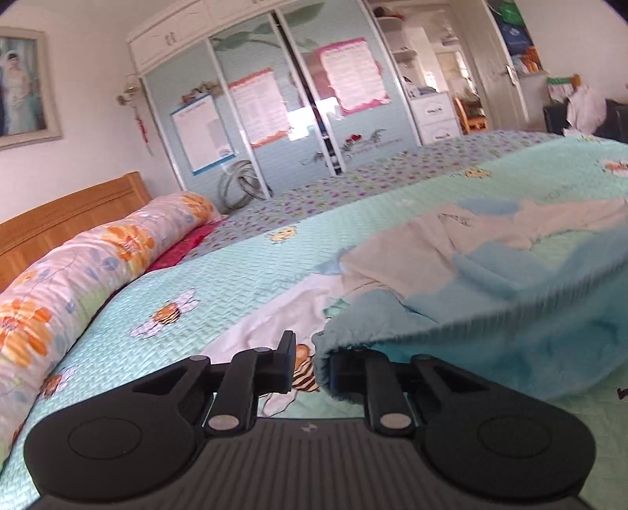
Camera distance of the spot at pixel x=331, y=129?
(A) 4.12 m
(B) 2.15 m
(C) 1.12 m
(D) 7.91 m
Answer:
B
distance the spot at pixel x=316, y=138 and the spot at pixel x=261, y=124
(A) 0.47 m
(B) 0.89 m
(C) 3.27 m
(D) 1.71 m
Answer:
A
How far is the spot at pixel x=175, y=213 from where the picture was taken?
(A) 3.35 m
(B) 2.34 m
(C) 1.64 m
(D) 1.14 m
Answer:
D
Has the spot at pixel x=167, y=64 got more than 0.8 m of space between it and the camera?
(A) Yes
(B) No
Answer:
A
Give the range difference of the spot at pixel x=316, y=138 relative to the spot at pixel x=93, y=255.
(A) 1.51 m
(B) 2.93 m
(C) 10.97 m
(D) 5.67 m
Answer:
A
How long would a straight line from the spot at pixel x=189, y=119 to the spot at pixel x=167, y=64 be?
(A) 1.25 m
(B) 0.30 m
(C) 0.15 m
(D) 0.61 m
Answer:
D
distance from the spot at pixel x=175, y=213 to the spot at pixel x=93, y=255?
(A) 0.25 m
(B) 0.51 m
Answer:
B
